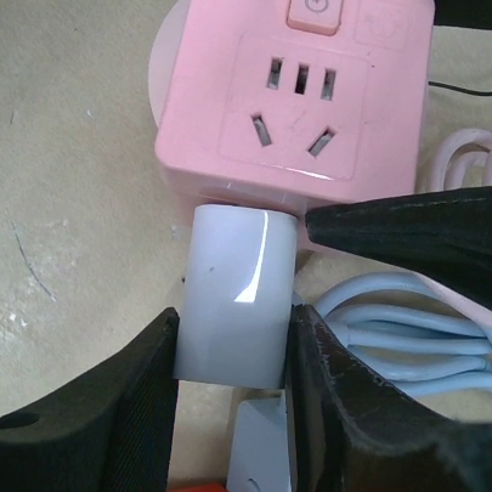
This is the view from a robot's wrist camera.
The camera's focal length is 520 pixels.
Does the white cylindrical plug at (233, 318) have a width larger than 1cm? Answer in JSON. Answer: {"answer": true}
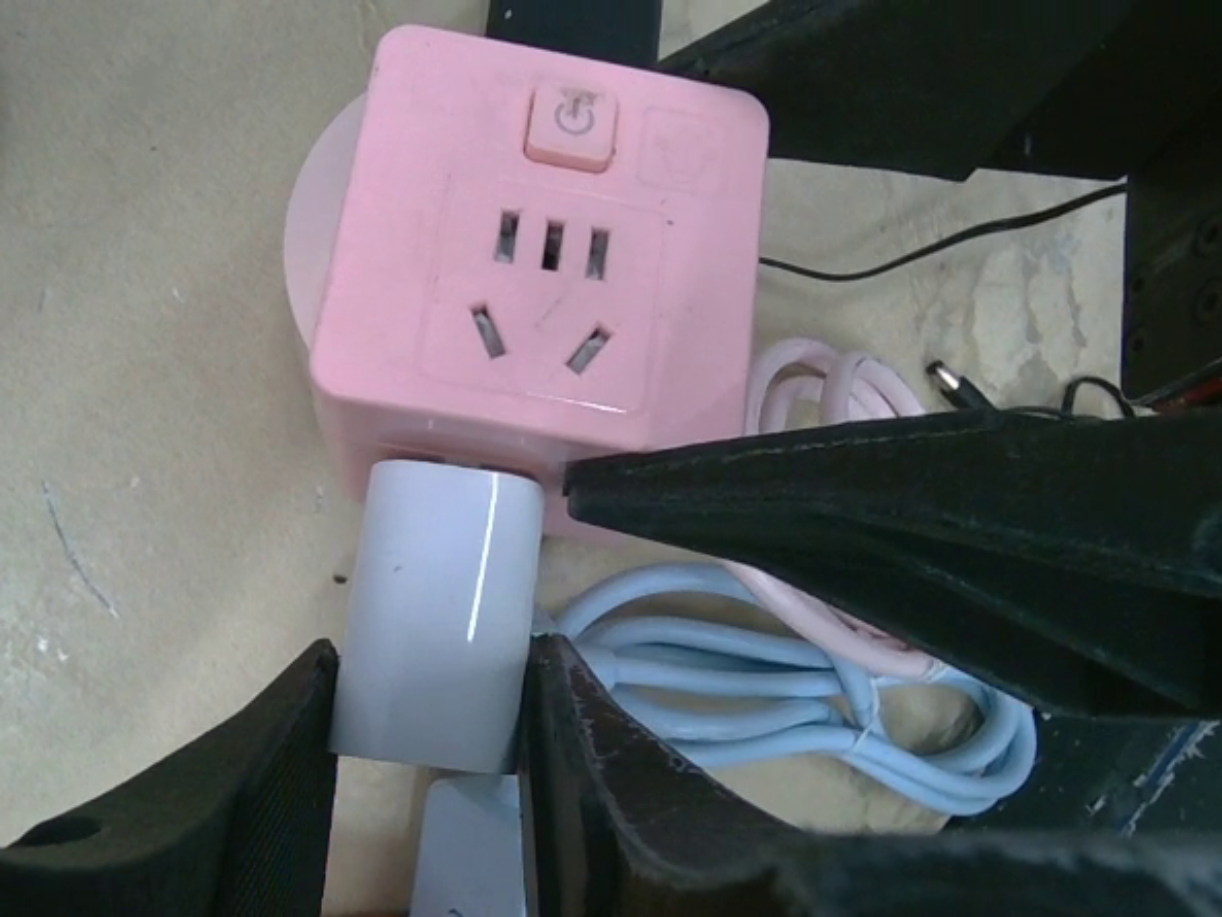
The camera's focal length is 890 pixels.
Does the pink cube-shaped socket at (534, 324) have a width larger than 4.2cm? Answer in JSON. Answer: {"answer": true}
